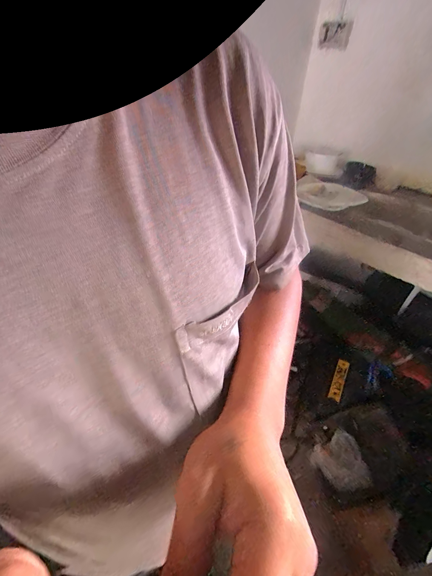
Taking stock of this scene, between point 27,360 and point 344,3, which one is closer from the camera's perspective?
point 27,360

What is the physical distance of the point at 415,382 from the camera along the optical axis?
3.793 ft

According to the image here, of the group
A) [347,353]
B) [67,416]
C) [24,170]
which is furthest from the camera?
[347,353]

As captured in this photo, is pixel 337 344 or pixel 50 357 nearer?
pixel 50 357

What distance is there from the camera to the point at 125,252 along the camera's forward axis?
0.144 m

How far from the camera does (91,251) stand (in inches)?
5.44

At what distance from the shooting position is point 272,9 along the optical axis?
3.815 feet

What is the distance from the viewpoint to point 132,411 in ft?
0.562

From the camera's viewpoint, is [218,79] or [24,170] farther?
[218,79]

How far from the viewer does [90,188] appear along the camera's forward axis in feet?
0.446

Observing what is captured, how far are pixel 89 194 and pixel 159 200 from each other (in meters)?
0.038

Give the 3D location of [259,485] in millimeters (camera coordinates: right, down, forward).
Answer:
(23, 106, 138)

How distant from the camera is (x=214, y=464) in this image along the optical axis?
0.499 feet

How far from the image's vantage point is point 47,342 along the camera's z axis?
0.139 m

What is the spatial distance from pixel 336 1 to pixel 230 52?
4.227 feet

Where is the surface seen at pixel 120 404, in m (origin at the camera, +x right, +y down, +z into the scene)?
(-0.061, 0.075, 0.166)

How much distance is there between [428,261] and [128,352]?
87.9cm

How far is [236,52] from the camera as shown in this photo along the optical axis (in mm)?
167

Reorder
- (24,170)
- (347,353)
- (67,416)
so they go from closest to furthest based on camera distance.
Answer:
(24,170) → (67,416) → (347,353)

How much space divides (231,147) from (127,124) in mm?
68

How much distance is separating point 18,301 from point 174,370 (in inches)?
3.91

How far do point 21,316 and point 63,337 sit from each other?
0.073 ft

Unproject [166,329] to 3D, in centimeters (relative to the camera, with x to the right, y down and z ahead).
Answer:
(-3.1, 2.6, 16.1)
